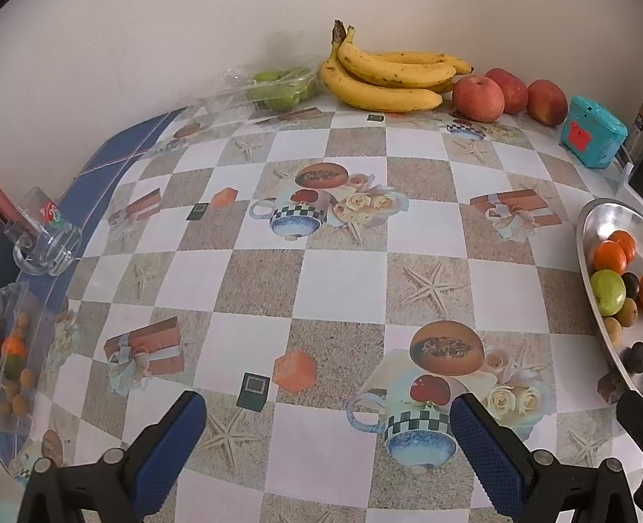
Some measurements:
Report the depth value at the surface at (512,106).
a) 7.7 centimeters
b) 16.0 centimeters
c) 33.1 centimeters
c
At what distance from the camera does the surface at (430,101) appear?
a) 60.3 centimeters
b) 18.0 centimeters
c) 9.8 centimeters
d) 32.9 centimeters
d
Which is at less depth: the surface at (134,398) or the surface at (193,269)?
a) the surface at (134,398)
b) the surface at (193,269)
a
